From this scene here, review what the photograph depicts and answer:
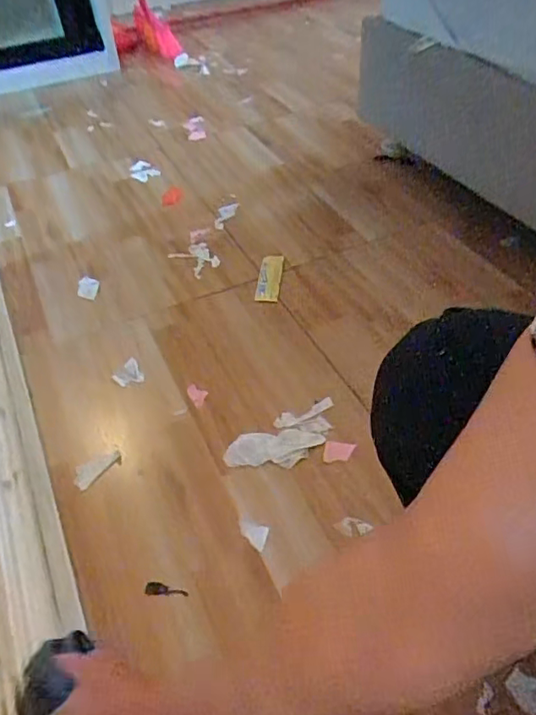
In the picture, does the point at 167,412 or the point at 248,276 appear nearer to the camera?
the point at 167,412

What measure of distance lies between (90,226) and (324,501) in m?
0.85

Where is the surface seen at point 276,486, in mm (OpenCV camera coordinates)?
(10, 160, 701)

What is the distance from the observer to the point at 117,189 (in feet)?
4.99

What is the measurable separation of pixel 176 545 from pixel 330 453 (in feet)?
0.74

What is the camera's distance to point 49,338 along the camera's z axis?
990 mm

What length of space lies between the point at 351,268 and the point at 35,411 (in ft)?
1.89

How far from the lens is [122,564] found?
0.65 metres

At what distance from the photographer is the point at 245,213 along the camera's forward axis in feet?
4.12

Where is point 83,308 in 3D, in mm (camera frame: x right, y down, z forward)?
(-336, -88, 1028)

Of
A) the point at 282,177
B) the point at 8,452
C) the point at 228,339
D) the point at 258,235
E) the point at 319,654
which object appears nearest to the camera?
the point at 319,654

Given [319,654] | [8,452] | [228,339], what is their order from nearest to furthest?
1. [319,654]
2. [8,452]
3. [228,339]

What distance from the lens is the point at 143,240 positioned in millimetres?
1199

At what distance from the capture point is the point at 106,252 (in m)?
1.20

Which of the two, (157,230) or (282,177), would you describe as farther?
(282,177)

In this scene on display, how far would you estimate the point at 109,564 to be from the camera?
650 millimetres

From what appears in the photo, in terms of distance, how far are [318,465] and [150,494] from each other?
0.706 ft

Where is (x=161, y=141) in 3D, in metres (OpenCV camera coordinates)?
(-0.361, -0.729, 1.908)

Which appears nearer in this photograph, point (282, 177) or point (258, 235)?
point (258, 235)

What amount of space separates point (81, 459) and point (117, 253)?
581mm

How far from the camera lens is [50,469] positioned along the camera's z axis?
2.455 ft

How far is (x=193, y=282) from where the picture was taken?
1.07 m

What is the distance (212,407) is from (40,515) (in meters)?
0.26
